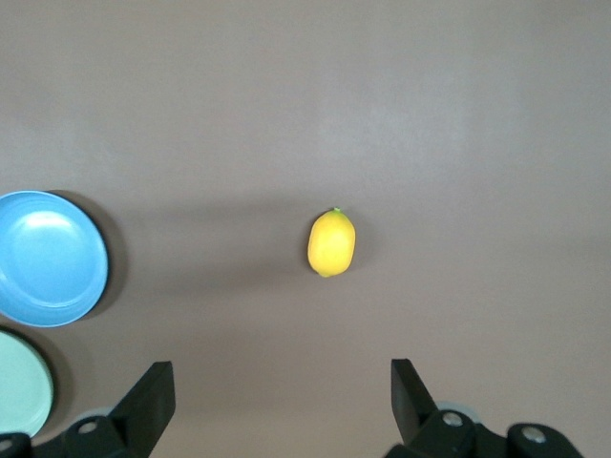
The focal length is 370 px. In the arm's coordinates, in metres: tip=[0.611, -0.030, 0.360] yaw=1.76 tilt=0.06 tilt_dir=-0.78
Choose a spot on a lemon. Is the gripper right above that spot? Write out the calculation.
Lemon: pixel (334, 234)
Spot straight below the gripper: (309, 238)
Offset right in the picture ≈ 0.031 m
Offset up in the picture ≈ 0.008 m
Picture right, in the arm's axes = (cos(yaw), sin(yaw)) = (cos(1.76), sin(1.76)) = (-0.188, 0.982)
Picture up, in the arm's axes = (-sin(yaw), cos(yaw)) = (-0.982, -0.188)
Move = offset right * picture right + offset up * picture up = 0.031 * (-0.188, 0.982) + 0.008 * (-0.982, -0.188) = (-0.014, 0.029) m
New position = tip + move = (0.611, -0.030) + (-0.014, 0.029) = (0.597, -0.001) m
Length of the move = sqrt((-0.014)^2 + 0.029^2) = 0.032 m
Lined up (within 0.02 m)? 0.032 >= 0.02, so no
